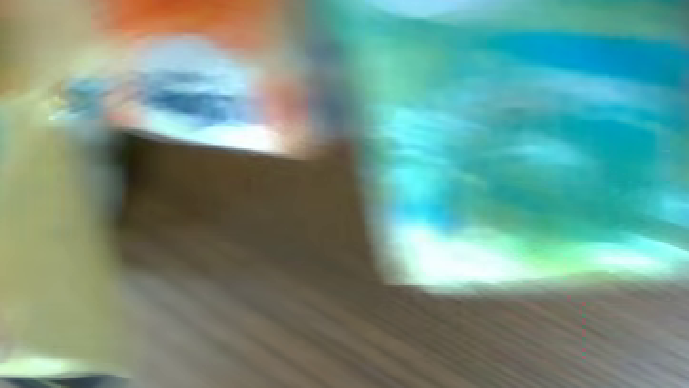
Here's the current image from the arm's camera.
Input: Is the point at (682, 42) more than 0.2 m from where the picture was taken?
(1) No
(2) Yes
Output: (1) No
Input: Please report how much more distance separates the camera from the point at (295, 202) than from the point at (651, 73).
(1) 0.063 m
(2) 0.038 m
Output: (1) 0.063 m
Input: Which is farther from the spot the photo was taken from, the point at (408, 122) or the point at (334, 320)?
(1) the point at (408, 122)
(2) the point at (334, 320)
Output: (2) the point at (334, 320)
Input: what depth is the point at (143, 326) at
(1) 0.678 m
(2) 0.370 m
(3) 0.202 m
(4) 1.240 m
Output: (3) 0.202 m
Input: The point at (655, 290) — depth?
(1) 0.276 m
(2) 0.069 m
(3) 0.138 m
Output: (3) 0.138 m
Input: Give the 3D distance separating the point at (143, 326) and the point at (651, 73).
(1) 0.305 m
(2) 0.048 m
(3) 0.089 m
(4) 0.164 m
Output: (4) 0.164 m
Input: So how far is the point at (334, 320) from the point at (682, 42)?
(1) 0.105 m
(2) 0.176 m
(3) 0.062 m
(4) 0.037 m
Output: (1) 0.105 m
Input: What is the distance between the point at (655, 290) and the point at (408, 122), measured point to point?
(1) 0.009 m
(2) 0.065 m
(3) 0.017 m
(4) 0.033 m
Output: (2) 0.065 m
